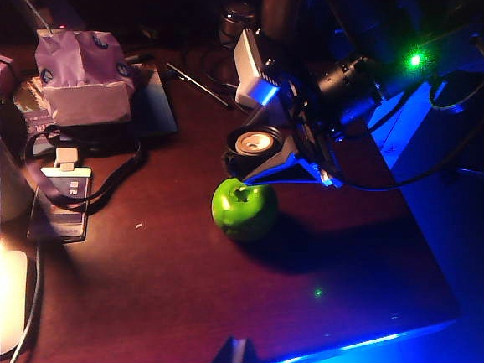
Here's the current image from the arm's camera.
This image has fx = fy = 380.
Measured from the fingertips, the glossy round green apple is 346 mm away.
The fingertips would draw level with the squat black thermos bottle cap after a forward move of 307 mm.
